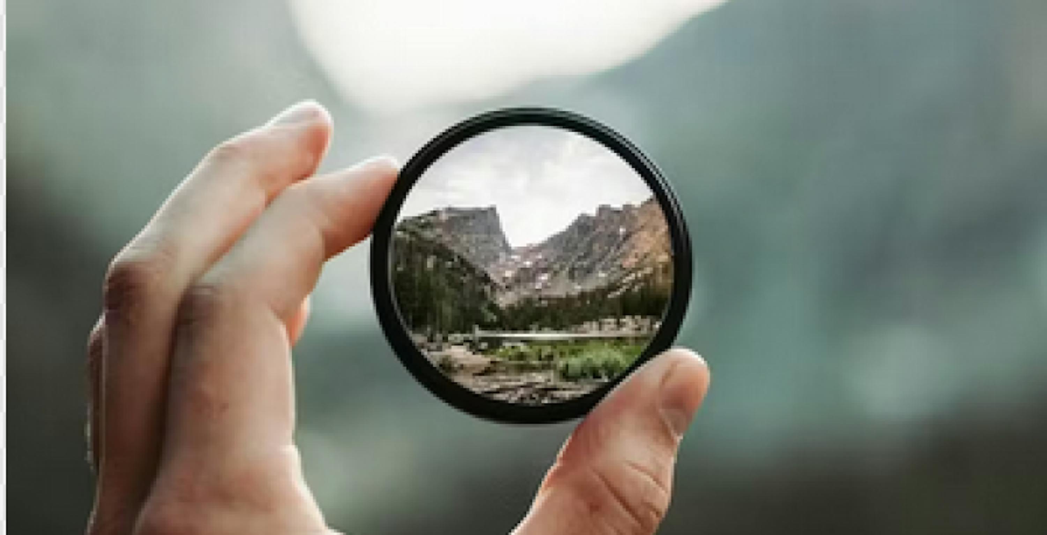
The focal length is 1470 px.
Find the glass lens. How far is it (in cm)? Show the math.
Location: (531, 264)
Opposite edges: (393, 239), (669, 291)
Size in pixels = sqrt((669 - 393)^2 + (291 - 239)^2) = 281 px
Physical size: about 5.5 cm
Distance from the camera = focal length * physical size / size in pixels = 1470 * 5.5 / 281 = 28.8 cm
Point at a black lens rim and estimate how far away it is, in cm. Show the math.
Location: (386, 287)
Opposite edges: (402, 359), (647, 158)
Size in pixels = sqrt((647 - 402)^2 + (359 - 158)^2) = 317 px
Physical size: about 6.2 cm
Distance from the camera = focal length * physical size / size in pixels = 1470 * 6.2 / 317 = 28.8 cm
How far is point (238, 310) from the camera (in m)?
0.262
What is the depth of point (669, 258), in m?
0.289
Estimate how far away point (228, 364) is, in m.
0.257
